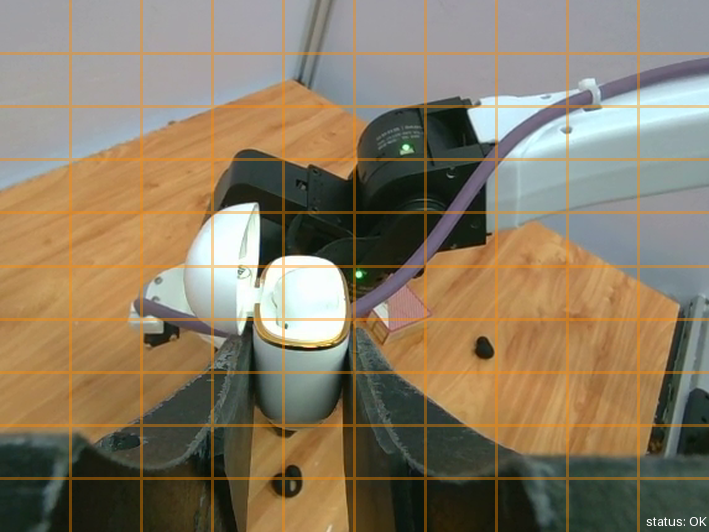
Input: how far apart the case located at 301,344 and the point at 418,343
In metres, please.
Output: 0.483 m
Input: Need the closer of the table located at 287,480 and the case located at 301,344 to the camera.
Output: the case
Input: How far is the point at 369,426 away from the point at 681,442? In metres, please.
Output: 0.623 m
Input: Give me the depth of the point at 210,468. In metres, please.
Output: 0.067 m
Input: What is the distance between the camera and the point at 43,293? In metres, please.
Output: 0.484 m
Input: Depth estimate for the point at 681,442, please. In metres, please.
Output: 0.586 m
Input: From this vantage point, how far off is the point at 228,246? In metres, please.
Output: 0.116 m
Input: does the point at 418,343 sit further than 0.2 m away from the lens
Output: yes
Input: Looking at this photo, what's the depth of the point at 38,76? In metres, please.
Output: 0.546 m
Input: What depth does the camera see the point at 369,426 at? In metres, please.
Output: 0.087 m
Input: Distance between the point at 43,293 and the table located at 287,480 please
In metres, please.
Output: 0.290 m
